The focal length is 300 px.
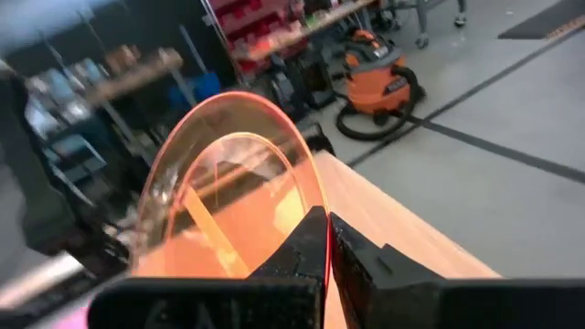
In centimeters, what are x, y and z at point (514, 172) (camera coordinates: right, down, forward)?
(103.9, 2.9, 137.8)

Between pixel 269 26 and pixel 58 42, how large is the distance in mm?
2453

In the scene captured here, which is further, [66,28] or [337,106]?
[66,28]

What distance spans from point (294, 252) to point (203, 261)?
101 mm

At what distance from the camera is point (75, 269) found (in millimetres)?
527

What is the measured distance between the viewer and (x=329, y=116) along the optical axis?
253.8 cm

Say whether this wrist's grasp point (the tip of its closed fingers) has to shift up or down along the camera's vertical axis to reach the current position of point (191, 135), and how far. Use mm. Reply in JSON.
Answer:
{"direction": "up", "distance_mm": 35}

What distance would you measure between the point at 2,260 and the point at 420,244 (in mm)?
3488

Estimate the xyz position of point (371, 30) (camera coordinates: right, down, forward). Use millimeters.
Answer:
(826, -1430, 3106)

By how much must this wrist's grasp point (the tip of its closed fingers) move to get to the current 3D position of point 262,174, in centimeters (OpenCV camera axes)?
(-2.6, -1.5, 3.6)

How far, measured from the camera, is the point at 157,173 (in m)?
0.171

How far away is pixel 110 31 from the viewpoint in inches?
137.42

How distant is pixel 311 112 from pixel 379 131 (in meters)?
0.847

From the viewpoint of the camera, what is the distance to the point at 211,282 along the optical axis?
0.117ft

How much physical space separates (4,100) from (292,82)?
7.311 feet

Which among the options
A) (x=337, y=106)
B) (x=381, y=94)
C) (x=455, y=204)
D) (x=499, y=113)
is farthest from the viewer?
(x=337, y=106)

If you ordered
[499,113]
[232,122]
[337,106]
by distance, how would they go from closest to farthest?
1. [232,122]
2. [499,113]
3. [337,106]

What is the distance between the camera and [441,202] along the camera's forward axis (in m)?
1.403

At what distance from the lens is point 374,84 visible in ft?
6.556

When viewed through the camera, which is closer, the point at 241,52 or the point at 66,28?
the point at 241,52

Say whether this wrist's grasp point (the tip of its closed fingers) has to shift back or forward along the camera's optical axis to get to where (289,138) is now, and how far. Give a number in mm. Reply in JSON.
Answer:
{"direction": "forward", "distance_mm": 26}

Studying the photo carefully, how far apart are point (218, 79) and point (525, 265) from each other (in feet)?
11.283

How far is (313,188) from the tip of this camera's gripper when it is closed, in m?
0.021

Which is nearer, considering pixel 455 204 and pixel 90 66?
pixel 455 204

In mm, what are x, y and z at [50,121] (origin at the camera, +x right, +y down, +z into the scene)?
(-1681, -312, 2028)

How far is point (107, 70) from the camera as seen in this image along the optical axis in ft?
9.270

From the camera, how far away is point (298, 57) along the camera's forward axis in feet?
8.588
